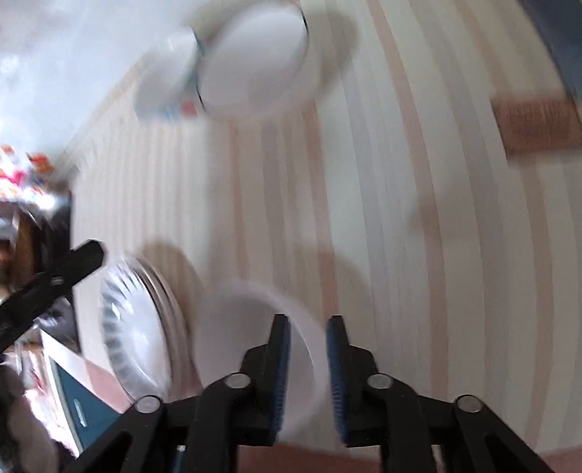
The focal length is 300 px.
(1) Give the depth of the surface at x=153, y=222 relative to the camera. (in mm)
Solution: 360
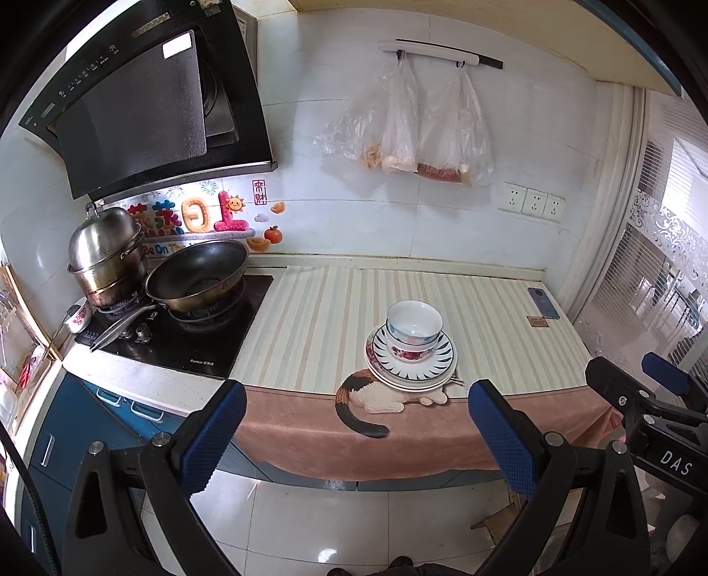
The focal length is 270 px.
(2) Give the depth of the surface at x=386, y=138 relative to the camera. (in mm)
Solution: 563
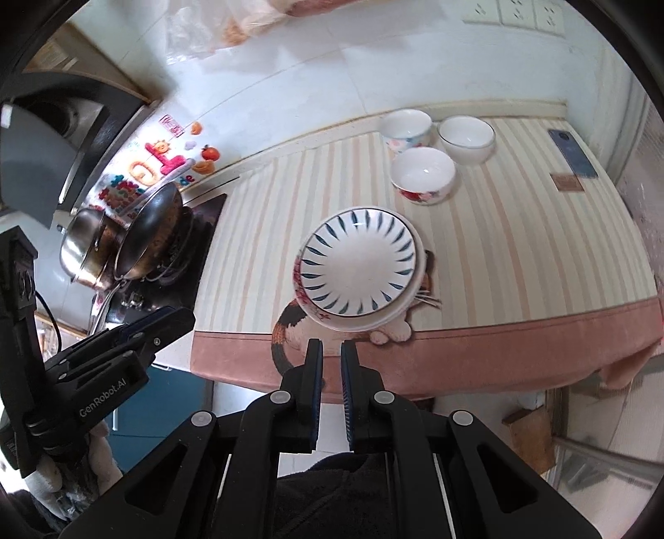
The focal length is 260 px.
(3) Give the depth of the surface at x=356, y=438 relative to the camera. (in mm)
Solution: 62
